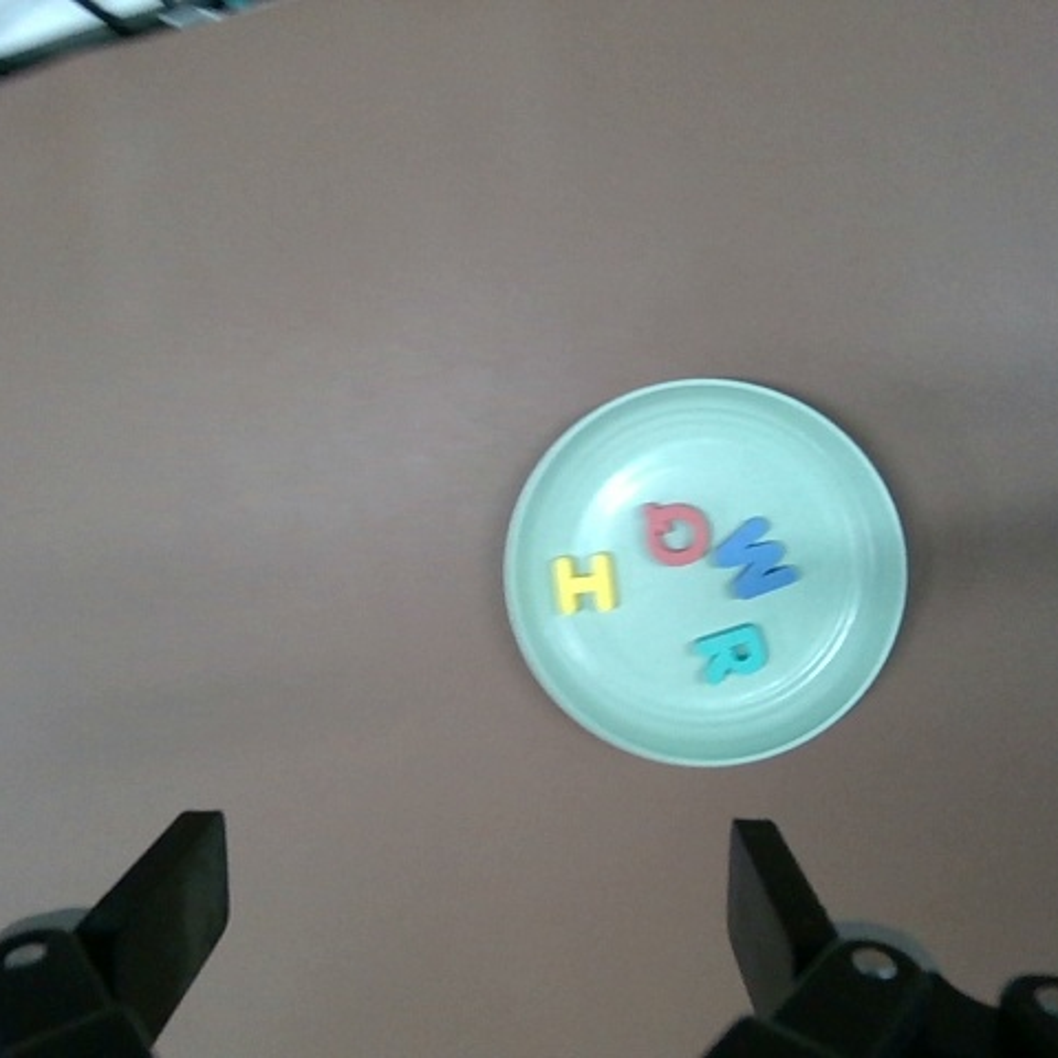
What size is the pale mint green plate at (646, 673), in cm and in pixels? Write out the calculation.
Physical size: about 20.0 cm
Edges: (505, 571), (904, 571)
Size in the image = 904 - 505 = 399 px
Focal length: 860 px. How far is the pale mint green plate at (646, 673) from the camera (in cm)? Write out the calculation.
Depth = focal length * physical size / size in the image = 860 * 20.0 / 399 = 43.1 cm
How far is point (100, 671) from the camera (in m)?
0.537
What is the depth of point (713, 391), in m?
0.424
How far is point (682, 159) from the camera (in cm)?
43.4
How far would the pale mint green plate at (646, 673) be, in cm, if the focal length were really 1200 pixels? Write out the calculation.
Depth = focal length * physical size / size in the image = 1200 * 20.0 / 399 = 60.2 cm
